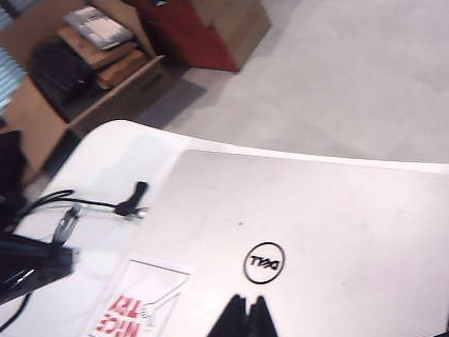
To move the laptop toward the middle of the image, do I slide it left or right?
left

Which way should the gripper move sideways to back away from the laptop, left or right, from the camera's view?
left

